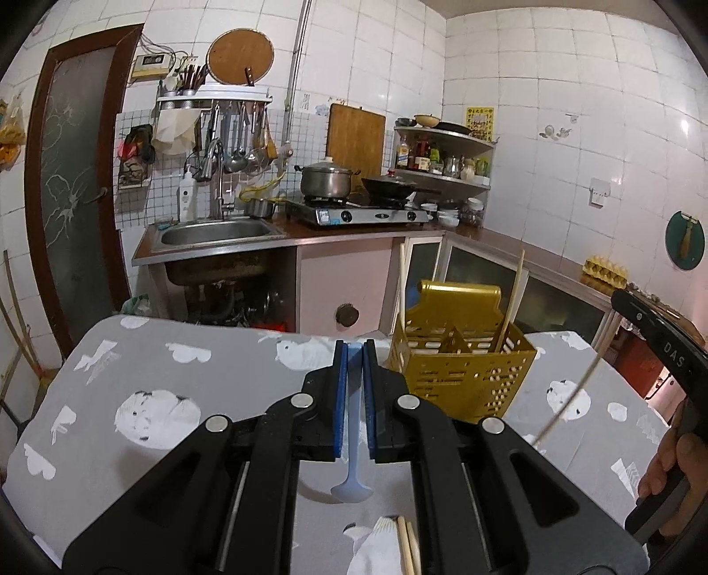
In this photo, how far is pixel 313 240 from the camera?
3.408 ft

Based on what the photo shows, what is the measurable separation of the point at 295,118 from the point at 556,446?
1.689 metres

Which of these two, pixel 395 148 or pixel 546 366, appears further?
pixel 395 148

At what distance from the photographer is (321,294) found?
3.994 feet

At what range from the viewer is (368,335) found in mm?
1544

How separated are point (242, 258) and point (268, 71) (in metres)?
1.065

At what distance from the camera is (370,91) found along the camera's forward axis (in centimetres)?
151.4

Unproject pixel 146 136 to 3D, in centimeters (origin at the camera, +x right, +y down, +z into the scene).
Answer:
(-92.6, -64.8, 82.8)

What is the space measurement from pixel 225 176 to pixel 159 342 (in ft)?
3.614

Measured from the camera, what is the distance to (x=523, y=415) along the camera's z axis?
0.996 ft

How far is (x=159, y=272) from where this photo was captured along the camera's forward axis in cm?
83.5

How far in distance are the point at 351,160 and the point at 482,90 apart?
1.256 m

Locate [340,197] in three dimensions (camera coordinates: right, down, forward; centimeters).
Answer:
(-6.1, -39.9, 126.3)

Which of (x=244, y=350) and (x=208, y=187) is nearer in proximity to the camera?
(x=244, y=350)

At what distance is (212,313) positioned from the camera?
126.8cm

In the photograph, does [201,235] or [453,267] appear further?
[453,267]

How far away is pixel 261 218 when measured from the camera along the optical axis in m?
1.288

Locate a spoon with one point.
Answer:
[353, 442]
